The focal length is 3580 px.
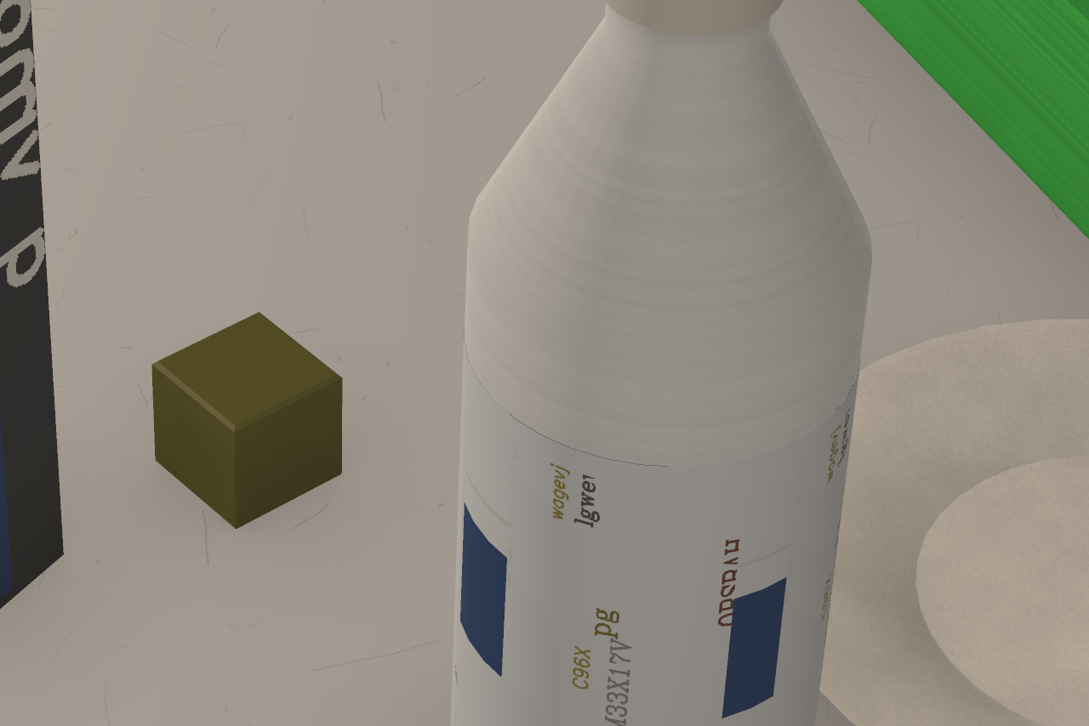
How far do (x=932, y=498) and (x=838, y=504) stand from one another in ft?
0.482

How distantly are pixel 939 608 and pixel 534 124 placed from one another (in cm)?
19.5

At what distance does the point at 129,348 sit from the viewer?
0.793m

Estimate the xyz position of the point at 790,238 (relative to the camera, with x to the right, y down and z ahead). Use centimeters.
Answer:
(3.9, -2.0, 56.7)

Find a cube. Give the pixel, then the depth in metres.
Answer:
[248,419], 0.733 metres

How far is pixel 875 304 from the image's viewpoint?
81.6 centimetres

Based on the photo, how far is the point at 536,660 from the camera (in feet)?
2.015

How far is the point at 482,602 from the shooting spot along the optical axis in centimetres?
62.0

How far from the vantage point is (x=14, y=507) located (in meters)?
0.716

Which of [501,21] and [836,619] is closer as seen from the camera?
[836,619]

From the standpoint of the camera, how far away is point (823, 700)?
28.20 inches

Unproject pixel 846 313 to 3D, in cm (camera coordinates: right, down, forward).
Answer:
(4.9, -0.8, 57.8)

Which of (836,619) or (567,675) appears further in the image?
(836,619)

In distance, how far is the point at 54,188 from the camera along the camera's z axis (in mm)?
838

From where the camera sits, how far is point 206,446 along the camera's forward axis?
29.23 inches

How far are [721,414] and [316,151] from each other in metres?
0.299

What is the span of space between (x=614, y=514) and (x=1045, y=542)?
0.618 ft

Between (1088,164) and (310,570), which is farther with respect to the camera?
(1088,164)
